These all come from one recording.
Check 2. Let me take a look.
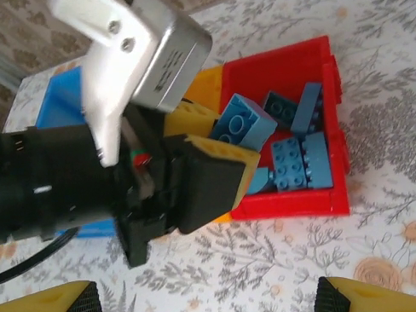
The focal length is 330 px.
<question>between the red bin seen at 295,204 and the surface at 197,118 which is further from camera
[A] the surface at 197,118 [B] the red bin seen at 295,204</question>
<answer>B</answer>
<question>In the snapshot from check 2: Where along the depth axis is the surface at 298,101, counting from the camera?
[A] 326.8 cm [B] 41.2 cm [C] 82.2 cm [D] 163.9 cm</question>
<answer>B</answer>
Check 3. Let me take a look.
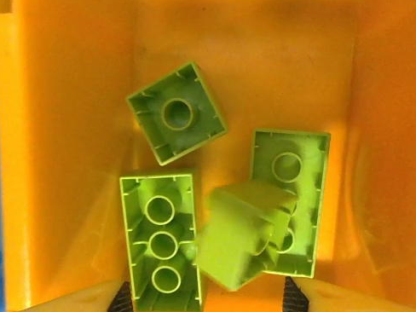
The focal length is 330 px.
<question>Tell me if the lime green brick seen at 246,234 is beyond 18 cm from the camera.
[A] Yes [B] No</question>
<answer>B</answer>
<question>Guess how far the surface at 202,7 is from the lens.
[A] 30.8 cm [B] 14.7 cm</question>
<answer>B</answer>
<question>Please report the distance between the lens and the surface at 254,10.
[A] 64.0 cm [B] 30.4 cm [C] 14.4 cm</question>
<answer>C</answer>
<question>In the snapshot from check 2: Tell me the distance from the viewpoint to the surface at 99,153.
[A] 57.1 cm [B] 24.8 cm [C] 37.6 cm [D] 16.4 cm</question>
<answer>D</answer>
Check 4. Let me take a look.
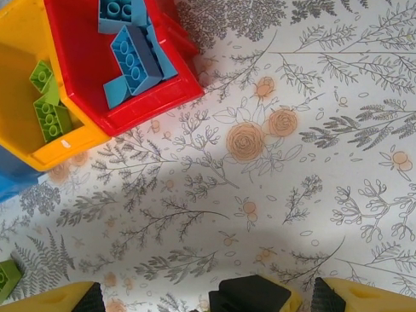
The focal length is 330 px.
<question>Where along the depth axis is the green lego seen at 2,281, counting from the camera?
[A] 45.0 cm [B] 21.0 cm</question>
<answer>A</answer>
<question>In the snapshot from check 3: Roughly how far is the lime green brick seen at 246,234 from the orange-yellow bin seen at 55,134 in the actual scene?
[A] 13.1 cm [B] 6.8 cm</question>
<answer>B</answer>
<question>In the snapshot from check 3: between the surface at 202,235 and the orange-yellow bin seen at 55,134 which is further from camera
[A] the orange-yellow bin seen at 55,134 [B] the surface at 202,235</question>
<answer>B</answer>
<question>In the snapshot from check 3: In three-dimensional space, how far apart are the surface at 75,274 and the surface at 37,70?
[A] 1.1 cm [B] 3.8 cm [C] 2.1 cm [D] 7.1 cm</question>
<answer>D</answer>
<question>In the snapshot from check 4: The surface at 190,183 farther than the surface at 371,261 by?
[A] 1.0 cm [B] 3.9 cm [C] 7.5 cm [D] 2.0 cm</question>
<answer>C</answer>
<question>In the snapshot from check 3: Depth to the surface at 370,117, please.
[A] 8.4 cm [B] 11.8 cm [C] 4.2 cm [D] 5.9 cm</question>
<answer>B</answer>
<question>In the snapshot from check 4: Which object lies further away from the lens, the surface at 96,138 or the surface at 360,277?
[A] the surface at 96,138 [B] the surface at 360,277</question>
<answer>A</answer>
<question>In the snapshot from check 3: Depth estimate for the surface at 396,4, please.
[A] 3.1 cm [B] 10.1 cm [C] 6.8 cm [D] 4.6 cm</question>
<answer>B</answer>
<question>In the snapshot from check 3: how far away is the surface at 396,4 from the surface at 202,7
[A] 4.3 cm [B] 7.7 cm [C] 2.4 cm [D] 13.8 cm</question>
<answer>B</answer>
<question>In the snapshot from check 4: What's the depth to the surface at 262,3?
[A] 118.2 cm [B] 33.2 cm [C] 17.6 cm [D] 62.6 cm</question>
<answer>B</answer>
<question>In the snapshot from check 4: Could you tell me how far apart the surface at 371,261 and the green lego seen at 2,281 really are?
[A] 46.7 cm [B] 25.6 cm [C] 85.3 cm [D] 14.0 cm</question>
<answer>A</answer>
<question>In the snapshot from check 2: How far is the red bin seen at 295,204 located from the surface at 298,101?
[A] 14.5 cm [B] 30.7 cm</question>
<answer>A</answer>
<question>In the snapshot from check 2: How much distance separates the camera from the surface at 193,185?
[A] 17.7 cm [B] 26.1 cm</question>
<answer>A</answer>
